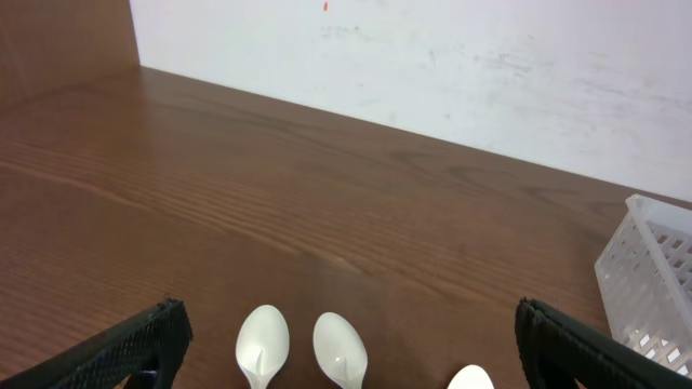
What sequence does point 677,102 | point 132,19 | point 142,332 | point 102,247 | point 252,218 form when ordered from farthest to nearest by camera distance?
point 132,19 → point 677,102 → point 252,218 → point 102,247 → point 142,332

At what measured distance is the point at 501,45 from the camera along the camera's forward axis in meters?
0.50

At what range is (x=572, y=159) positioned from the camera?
0.56 metres

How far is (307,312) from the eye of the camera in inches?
11.23

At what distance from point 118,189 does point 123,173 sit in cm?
3.2

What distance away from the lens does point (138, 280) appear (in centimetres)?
28.3

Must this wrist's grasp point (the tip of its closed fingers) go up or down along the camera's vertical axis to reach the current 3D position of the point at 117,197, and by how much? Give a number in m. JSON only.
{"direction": "up", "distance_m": 0.032}

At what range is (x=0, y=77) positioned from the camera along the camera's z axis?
18.20 inches

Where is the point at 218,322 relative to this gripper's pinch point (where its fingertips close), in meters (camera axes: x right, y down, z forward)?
(-0.097, 0.063, 0.170)

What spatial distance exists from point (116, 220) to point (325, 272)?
20.7 cm

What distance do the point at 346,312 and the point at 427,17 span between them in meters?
0.43

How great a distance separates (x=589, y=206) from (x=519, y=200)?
112 millimetres

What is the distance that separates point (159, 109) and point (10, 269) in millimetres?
319

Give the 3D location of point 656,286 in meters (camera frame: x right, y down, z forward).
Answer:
(0.236, 0.070, 0.266)

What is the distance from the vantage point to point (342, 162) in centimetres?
48.6

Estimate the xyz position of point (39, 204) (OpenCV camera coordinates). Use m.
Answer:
(-0.296, 0.009, 0.333)

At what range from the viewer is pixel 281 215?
1.235ft

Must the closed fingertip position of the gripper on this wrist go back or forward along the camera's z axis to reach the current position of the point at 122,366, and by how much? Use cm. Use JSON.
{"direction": "back", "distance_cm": 2.5}

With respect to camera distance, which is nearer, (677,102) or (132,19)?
(677,102)

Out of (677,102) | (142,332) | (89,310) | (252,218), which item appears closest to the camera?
(142,332)

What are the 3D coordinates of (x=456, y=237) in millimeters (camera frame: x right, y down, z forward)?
(122, 47, 395)

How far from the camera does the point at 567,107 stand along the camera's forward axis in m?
0.52

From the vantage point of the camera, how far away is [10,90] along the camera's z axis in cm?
47.6

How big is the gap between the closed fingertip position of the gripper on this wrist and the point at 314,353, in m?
0.18

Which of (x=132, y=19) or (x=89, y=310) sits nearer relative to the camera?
(x=89, y=310)

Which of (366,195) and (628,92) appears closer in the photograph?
(366,195)

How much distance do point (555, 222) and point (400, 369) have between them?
0.32 meters
